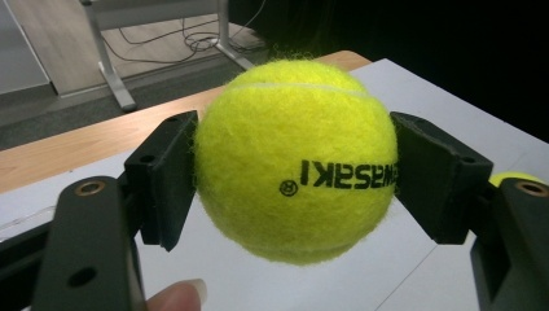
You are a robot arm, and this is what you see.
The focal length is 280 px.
farther target (point (411, 22), point (530, 188)): Point (411, 22)
estimated 3D distance, point (530, 188) to point (14, 176): 0.45m
point (38, 131) distance to camera: 1.26m
point (88, 95) depth from viewpoint: 1.49m
